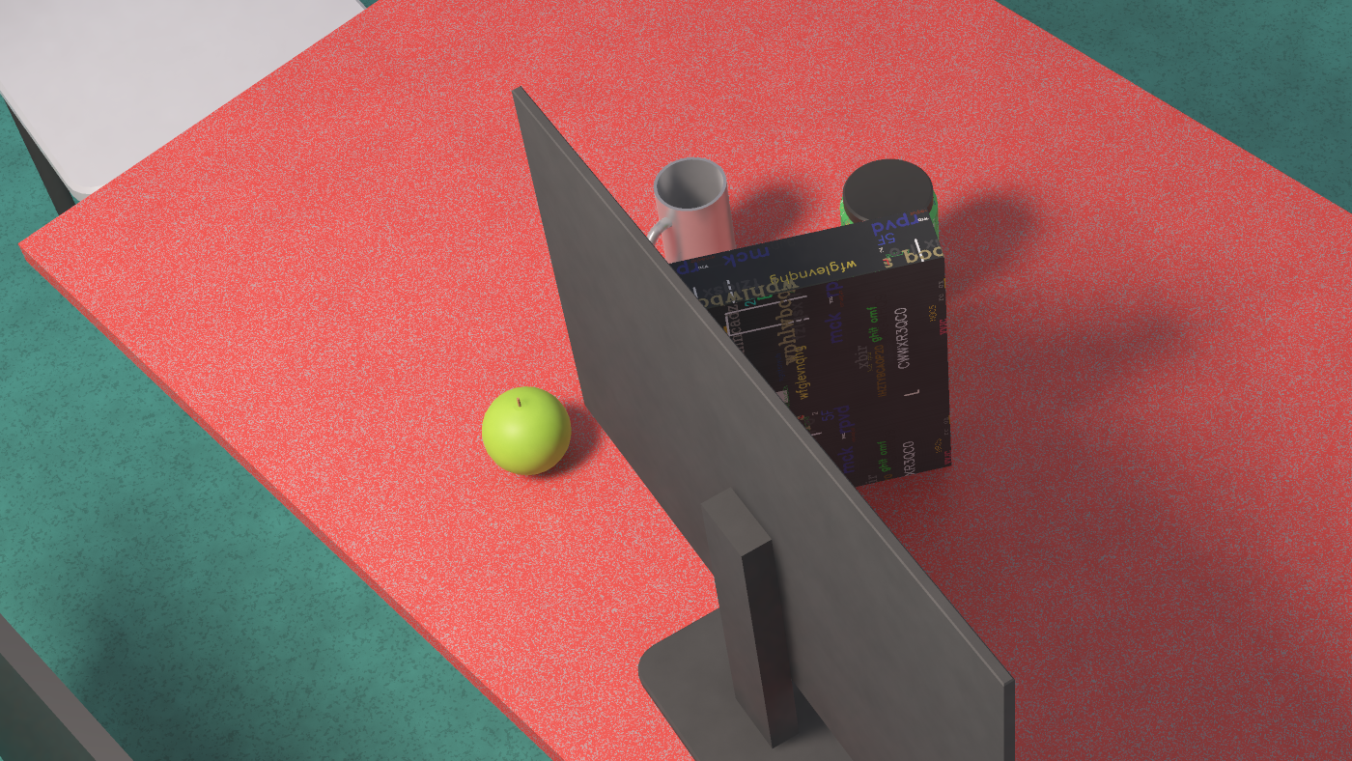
In this image, the depth of the box at (845, 336) is roughly 1.8m.
The image puts the spot at pixel (792, 233) at a depth of 2.2m.
Measured from the camera, the spot at pixel (778, 467) is 1.5m away.
A straight line from the mug at (692, 210) to the box at (845, 336) would be 0.3m long.
